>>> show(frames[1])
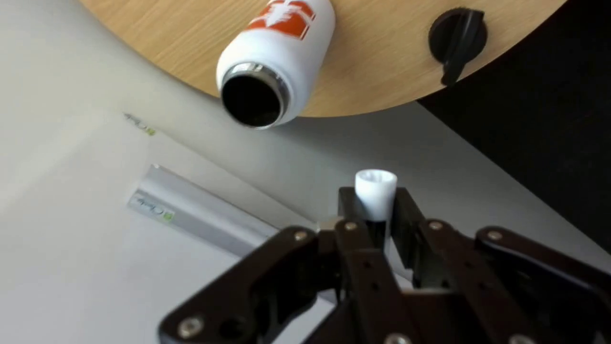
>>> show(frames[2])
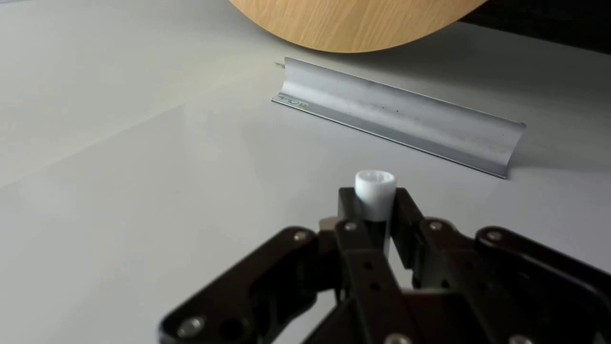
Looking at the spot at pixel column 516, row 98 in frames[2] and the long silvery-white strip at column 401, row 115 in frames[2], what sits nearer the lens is the long silvery-white strip at column 401, row 115 in frames[2].
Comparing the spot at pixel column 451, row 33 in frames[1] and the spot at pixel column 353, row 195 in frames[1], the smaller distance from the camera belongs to the spot at pixel column 353, row 195 in frames[1].
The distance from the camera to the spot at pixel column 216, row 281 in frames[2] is 9.8 cm.
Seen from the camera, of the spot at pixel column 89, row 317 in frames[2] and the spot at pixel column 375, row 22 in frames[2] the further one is the spot at pixel column 375, row 22 in frames[2].
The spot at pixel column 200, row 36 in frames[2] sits 74.3 cm from the camera.
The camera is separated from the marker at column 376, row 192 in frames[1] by 15.2 cm.
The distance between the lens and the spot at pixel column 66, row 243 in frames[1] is 35.7 cm.
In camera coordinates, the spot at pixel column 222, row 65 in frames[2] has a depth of 62.9 cm.
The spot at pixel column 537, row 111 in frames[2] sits 59.8 cm from the camera.
